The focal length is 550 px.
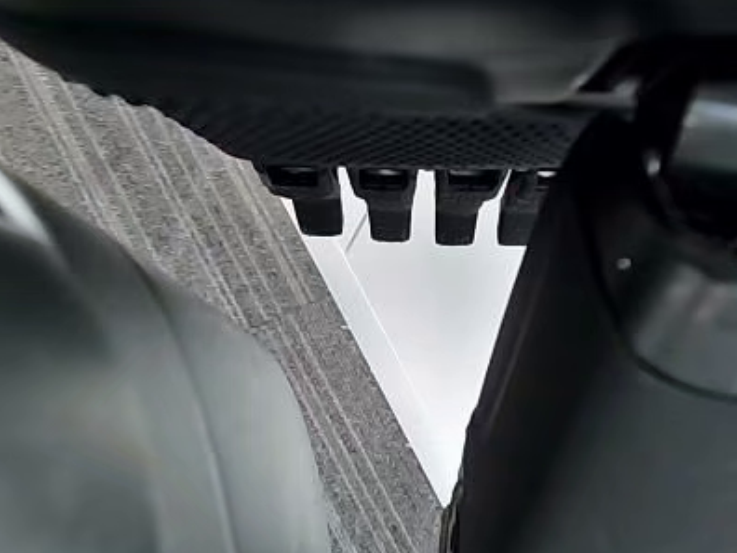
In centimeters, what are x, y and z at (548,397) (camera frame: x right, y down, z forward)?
(1.7, 1.1, 4.9)

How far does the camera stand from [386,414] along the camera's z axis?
0.568 m

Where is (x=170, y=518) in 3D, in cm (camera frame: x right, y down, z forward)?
(-2.5, 3.1, 7.3)

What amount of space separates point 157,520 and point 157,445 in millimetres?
10

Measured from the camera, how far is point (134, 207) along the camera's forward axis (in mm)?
577

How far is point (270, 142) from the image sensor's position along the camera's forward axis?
8.1 cm

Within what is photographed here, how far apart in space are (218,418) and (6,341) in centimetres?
3.1

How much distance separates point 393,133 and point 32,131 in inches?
23.69

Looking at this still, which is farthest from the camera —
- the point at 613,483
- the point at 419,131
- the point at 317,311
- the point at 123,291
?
the point at 317,311

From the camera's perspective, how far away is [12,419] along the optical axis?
66mm

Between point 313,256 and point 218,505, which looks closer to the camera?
point 218,505

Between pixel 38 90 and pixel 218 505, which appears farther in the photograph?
pixel 38 90

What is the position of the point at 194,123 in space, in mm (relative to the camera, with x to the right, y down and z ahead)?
(-23, -20, 81)

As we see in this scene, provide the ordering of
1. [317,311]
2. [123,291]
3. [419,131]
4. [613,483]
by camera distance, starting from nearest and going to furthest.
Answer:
[613,483] < [419,131] < [123,291] < [317,311]

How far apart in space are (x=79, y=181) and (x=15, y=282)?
550 millimetres

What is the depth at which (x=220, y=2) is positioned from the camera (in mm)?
45

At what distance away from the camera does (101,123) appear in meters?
0.592

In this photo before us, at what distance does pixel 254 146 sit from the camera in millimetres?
84

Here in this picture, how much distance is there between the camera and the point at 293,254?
59.7 cm

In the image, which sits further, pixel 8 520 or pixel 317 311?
pixel 317 311

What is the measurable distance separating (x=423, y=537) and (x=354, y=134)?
0.544m

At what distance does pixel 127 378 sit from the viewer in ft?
0.264
